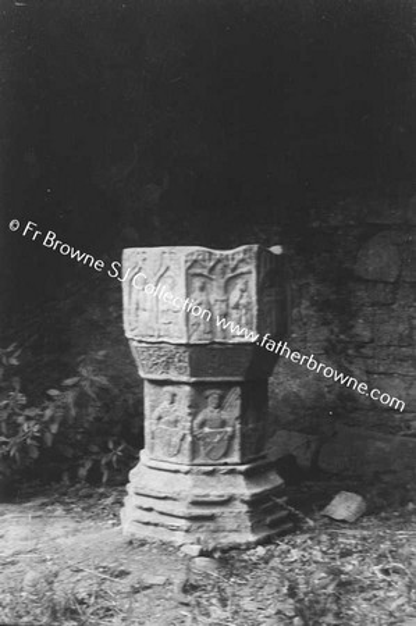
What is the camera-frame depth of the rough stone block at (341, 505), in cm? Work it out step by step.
Edges: (323, 509), (366, 509)
Physical size across the view ≈ 21.8 cm
Size in the image = 366 - 323 = 43 px
Focal length ≈ 850 px
Depth = focal length * physical size / size in the image = 850 * 21.8 / 43 = 430.9 cm
